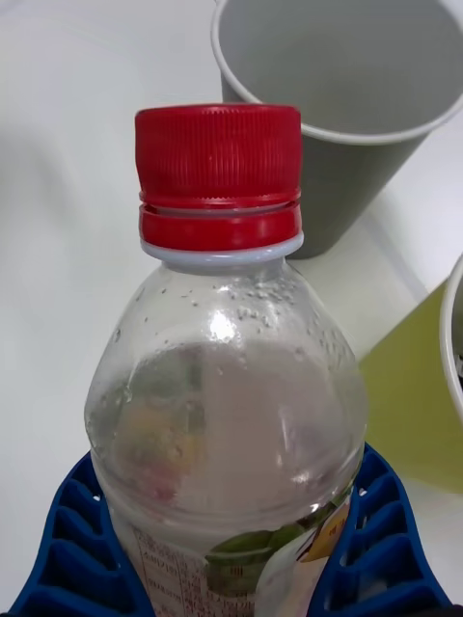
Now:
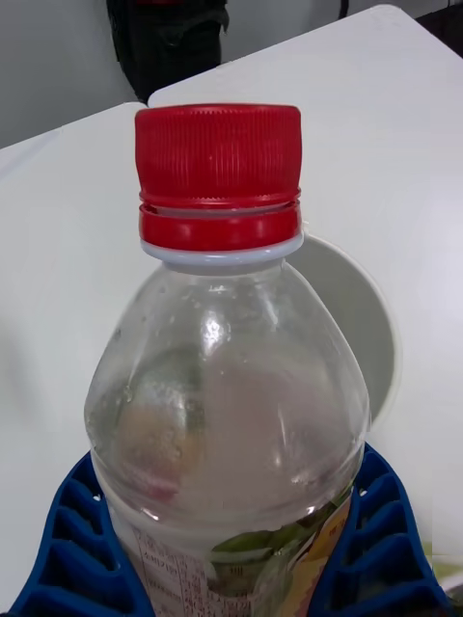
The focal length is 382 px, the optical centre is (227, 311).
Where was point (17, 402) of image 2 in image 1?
[52, 202]
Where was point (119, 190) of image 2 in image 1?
[150, 22]
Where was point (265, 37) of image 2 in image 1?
out of view
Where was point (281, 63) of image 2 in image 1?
out of view
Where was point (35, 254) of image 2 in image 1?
[64, 73]
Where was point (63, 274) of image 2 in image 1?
[95, 93]
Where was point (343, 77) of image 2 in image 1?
out of view
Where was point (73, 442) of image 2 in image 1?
[111, 238]
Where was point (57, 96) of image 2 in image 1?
out of view
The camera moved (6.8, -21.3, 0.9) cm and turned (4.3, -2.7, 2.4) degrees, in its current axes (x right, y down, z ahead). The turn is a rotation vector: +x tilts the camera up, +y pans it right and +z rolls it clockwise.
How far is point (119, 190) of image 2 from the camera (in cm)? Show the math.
In image 1: (150, 22)
Lens distortion: too large to triangulate
Depth by eye ≈ 63.6 cm
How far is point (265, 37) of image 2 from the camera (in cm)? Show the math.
In image 1: out of view, so can't triangulate
Depth by eye ≈ 139.8 cm
